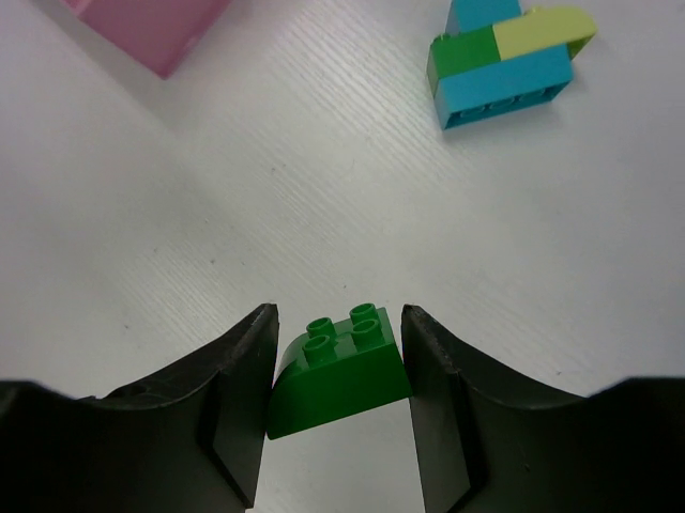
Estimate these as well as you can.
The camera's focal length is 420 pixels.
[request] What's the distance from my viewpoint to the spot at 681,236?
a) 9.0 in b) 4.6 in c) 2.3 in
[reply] a) 9.0 in
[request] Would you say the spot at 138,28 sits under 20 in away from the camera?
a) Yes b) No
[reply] a) Yes
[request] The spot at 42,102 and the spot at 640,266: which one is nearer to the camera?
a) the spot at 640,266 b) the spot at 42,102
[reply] a) the spot at 640,266
